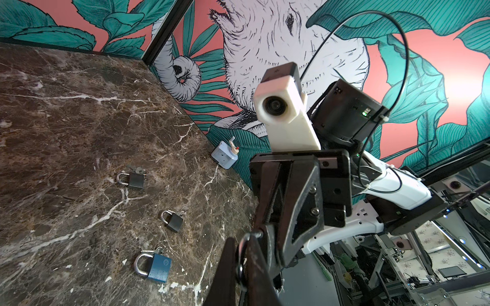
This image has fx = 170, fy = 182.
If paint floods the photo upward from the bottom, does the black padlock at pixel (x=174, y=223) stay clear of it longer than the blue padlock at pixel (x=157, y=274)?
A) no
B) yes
B

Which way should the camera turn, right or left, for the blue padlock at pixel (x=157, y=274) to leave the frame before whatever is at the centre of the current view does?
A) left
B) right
B

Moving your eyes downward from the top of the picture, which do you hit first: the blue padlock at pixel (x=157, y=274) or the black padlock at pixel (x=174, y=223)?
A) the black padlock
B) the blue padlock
A

